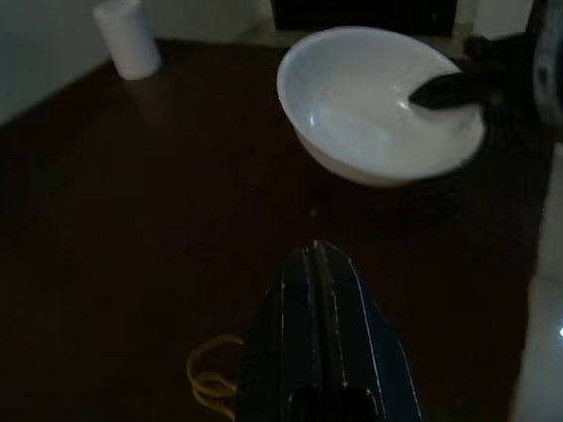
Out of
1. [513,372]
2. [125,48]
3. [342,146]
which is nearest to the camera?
[513,372]

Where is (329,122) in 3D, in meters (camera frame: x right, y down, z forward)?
(0.040, -0.074, 0.341)

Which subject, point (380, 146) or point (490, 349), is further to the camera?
point (380, 146)

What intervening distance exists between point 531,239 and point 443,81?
136 mm

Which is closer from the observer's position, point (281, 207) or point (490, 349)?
point (490, 349)

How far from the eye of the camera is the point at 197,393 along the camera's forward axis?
0.817ft

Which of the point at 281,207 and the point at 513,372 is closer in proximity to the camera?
the point at 513,372

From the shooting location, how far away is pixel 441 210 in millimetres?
327

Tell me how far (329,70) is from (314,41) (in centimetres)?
2.8

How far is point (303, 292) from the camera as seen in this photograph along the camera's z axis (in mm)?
82

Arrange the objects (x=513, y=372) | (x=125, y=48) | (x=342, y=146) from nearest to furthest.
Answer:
(x=513, y=372), (x=342, y=146), (x=125, y=48)

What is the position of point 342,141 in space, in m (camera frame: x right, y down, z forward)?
(0.050, -0.057, 0.334)

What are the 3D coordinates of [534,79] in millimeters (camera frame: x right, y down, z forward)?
(168, -87, 272)

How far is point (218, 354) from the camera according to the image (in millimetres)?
265

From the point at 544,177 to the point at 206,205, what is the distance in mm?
288

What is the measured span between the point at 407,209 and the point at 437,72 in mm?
116

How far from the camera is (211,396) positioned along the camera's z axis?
247 millimetres

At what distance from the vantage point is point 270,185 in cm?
38.1

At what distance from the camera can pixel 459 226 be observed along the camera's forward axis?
0.314 meters

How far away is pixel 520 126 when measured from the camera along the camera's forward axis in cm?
29.5

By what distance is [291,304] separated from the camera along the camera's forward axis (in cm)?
8.1

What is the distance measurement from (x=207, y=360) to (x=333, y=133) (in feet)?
0.650

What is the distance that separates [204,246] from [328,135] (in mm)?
137
